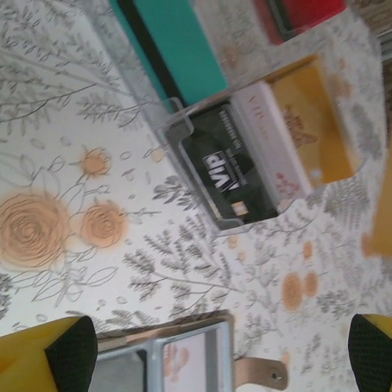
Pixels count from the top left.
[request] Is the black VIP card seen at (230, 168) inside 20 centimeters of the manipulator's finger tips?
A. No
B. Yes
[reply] B
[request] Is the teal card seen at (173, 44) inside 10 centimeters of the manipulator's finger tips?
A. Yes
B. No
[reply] B
